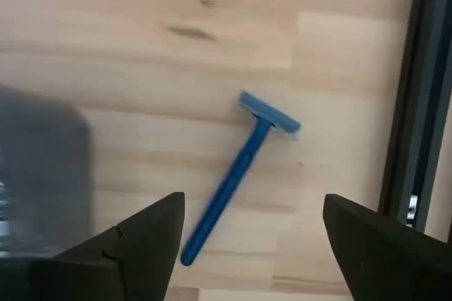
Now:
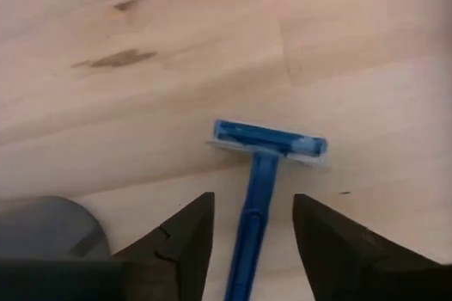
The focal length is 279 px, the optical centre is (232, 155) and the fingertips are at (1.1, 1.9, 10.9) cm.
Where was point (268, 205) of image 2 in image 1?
[256, 151]
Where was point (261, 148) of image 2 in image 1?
[264, 116]
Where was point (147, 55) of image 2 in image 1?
[207, 35]
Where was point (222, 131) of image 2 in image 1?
[242, 98]
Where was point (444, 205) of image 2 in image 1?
[351, 180]
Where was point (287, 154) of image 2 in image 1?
[276, 126]
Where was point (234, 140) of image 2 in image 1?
[248, 105]
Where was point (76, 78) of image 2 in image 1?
[156, 33]
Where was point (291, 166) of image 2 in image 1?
[274, 135]
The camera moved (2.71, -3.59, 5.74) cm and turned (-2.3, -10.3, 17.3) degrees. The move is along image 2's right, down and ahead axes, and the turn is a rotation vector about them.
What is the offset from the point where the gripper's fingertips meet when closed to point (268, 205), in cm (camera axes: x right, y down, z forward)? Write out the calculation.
Match in image 1: (256, 151)
Lens distortion: small
Without the rotation = (256, 151) rotated by (2.3, 10.3, -17.3) degrees = (303, 125)
Disparity in y = 125 − 205 = -80 px
Pixels from centre = 125 − 155 = -30 px
Depth = (focal length × move down − pixels from centre × move ahead) / disparity = (279 × (-3.59) − (-30) × 5.74) / (-80) = (-1001.61 − (-172.2)) / (-80) = -829.41 / (-80) = 10.4 cm
Right of the camera = (x − centre x) × depth / focal length = (268 − 232) × 10.4 / 279 = 1.3 cm
Down from the camera = (y − centre y) × depth / focal length = (205 − 155) × 10.4 / 279 = 1.9 cm
From the fingertips = (right, down, depth) − fingertips = (1.3, 1.9, 10.4) − (1.1, 1.9, 10.9) = (0.2, 0.0, -0.5) cm
Between the fingers? yes
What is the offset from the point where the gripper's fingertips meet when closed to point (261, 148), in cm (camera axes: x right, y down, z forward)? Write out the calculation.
Match in image 1: (264, 116)
Lens distortion: small
Without the rotation = (264, 116) rotated by (2.3, 10.3, -17.3) degrees = (301, 87)
Disparity in y = 87 − 148 = -61 px
Pixels from centre = 87 − 155 = -68 px
Depth = (focal length × move down − pixels from centre × move ahead) / disparity = (279 × (-3.59) − (-68) × 5.74) / (-61) = (-1001.61 − (-390.32)) / (-61) = -611.29 / (-61) = 10.0 cm
Right of the camera = (x − centre x) × depth / focal length = (261 − 232) × 10.0 / 279 = 1.0 cm
Down from the camera = (y − centre y) × depth / focal length = (148 − 155) × 10.0 / 279 = -0.3 cm
From the fingertips = (right, down, depth) − fingertips = (1.0, -0.3, 10.0) − (1.1, 1.9, 10.9) = (-0.1, -2.2, -0.9) cm
Between the fingers? no
